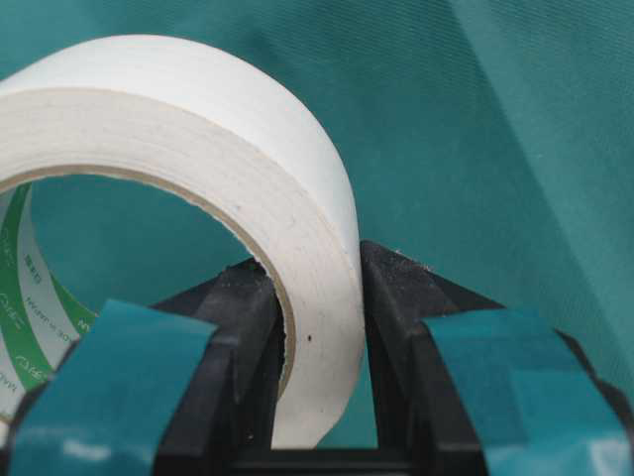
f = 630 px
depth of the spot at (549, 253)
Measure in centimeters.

21.0

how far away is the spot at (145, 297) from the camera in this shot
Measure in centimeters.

24.9

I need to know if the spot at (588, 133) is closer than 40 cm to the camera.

yes

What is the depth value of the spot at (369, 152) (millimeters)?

229

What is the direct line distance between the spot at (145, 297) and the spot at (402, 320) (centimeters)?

16.9

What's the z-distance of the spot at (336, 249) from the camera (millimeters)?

118

